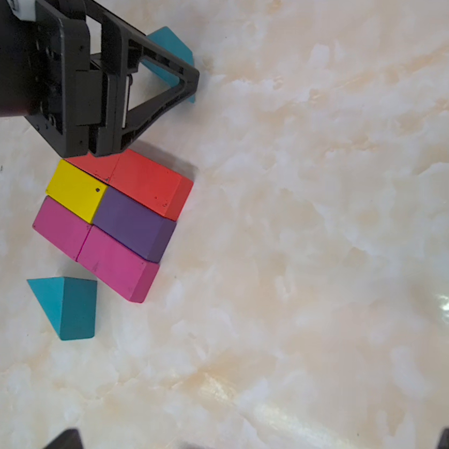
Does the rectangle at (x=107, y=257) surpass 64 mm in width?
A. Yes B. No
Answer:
B
